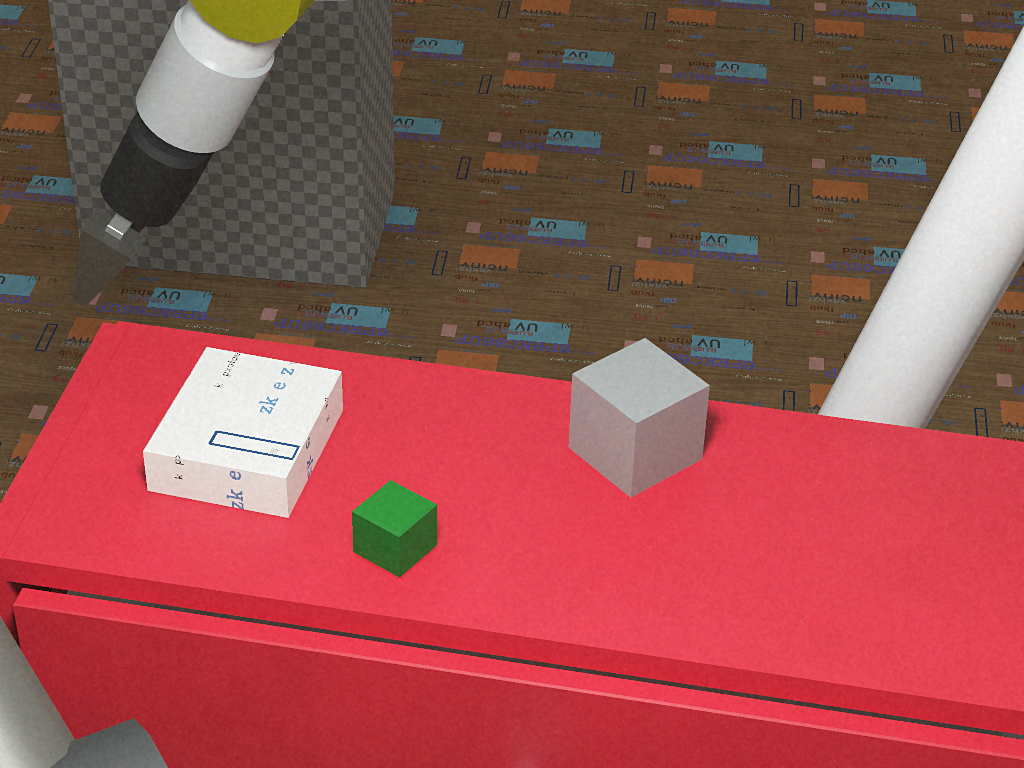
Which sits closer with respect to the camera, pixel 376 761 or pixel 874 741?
pixel 874 741

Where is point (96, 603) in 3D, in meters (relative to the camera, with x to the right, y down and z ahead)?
(-0.195, 0.103, 0.982)

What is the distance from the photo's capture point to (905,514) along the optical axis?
1018mm

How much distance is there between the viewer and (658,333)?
9.577ft

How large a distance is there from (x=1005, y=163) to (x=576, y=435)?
268 millimetres

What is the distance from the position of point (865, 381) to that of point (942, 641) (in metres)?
0.280

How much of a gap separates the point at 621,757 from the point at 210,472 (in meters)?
0.237

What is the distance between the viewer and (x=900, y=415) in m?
1.207

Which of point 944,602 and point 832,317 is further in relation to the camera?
point 832,317

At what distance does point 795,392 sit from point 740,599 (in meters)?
1.876

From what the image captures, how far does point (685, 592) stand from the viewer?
972 millimetres

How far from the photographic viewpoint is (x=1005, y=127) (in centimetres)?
107.7

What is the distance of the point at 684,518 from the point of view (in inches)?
39.84

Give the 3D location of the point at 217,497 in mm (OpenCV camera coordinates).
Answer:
(-142, 55, 1009)

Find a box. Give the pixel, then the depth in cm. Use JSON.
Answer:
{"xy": [244, 432], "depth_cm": 101.3}

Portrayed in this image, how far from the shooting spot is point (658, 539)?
1000mm

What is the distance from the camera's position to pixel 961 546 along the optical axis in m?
1.001
